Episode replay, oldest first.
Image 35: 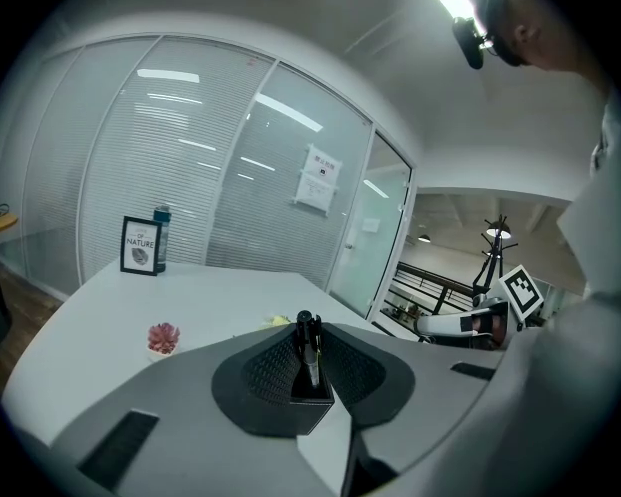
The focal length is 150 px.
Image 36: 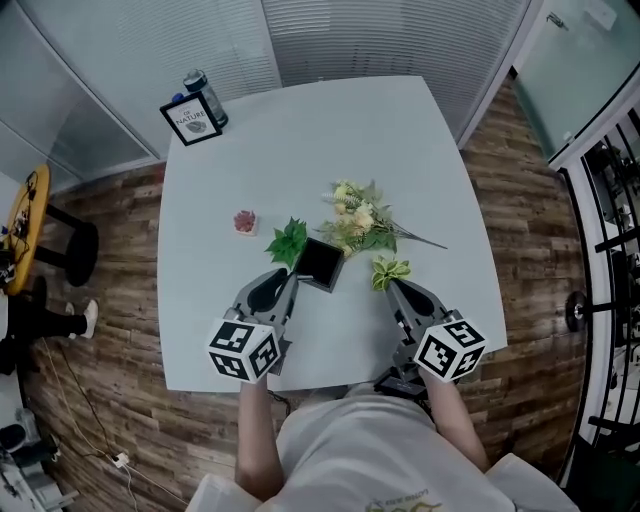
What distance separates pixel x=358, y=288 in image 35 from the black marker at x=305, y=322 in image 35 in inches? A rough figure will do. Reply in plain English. Looks like 85 inches.
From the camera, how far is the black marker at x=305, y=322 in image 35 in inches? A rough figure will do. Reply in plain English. It's about 4 inches away.
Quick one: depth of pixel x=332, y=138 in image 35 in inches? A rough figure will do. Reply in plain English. 45 inches.
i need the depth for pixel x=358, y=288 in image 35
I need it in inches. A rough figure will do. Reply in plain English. Pixel x=358, y=288 in image 35 sits about 81 inches away.
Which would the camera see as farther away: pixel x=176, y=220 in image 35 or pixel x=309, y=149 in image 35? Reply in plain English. I'd go with pixel x=309, y=149 in image 35.
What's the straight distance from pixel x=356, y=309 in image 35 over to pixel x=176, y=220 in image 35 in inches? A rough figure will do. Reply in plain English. Somewhere around 89 inches.
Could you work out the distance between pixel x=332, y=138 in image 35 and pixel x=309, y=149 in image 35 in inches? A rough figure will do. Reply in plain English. I'd say 11 inches.
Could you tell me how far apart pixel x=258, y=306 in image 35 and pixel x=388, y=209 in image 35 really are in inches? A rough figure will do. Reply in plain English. That's roughly 80 inches.
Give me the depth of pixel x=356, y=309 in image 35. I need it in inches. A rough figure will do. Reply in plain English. I'd say 81 inches.
